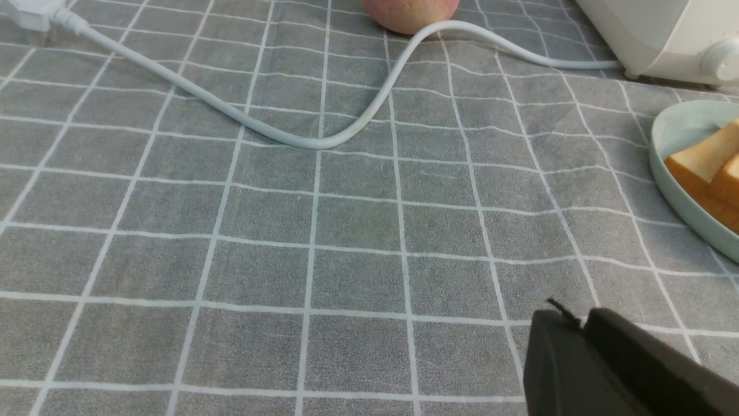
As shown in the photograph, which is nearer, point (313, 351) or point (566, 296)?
point (313, 351)

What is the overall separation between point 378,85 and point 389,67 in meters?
0.026

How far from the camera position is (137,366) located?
0.632 ft

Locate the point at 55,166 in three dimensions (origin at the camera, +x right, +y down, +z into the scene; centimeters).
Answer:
(-15.4, -2.3, 25.4)

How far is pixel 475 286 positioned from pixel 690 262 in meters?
0.132

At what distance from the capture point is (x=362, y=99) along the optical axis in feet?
1.130

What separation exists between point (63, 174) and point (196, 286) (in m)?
0.094

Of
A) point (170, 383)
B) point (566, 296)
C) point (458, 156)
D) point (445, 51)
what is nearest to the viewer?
point (170, 383)

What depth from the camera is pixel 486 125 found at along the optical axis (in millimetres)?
348

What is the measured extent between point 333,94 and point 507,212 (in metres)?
0.137

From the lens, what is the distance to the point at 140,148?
273 millimetres

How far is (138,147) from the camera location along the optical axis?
0.274 meters

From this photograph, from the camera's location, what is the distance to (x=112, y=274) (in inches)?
8.59

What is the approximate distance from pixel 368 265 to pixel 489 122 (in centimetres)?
15.8

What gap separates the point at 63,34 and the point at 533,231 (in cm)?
31.3

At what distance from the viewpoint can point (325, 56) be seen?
37.2cm

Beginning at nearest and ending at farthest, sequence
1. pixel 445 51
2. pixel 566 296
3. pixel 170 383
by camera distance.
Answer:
pixel 170 383, pixel 566 296, pixel 445 51

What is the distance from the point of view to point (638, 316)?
255mm

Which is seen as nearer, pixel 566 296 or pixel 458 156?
pixel 566 296

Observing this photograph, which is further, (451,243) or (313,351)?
(451,243)

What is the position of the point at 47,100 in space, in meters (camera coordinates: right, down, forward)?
(-0.179, -0.063, 0.287)

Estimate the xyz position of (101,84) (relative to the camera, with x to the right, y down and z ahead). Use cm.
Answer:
(-15.8, -7.6, 30.4)

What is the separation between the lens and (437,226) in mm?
273
